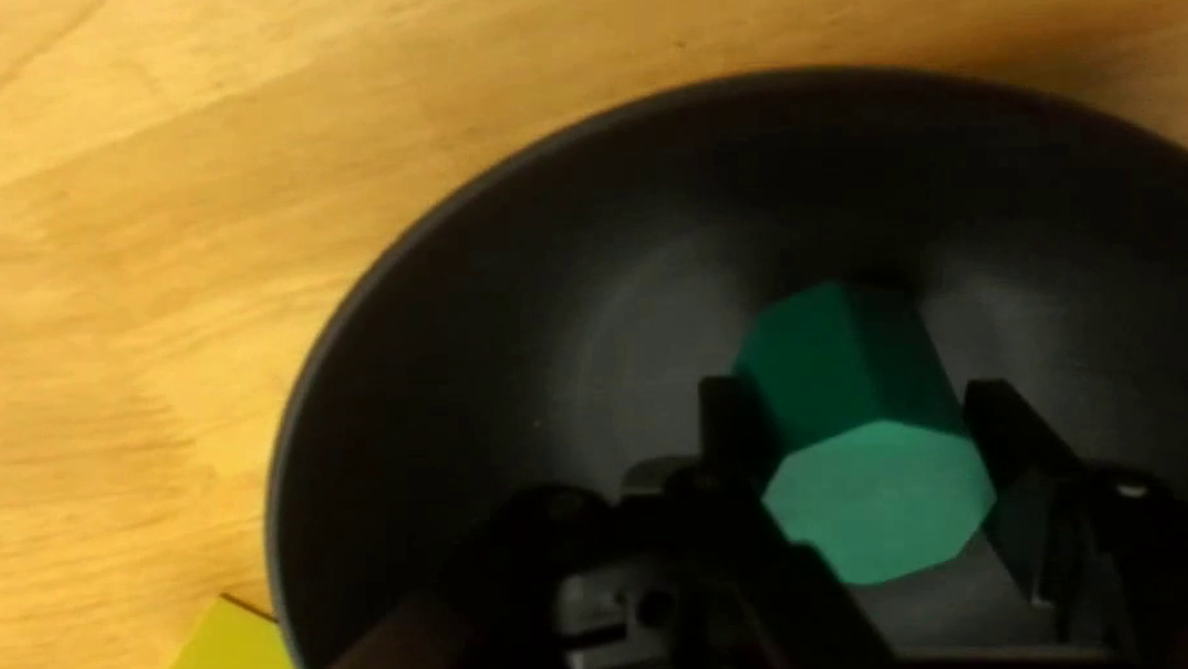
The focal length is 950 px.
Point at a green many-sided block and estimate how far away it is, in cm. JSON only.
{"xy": [880, 489], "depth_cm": 14.5}
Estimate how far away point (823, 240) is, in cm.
17.8
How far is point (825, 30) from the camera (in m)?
0.171
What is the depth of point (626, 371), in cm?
19.8
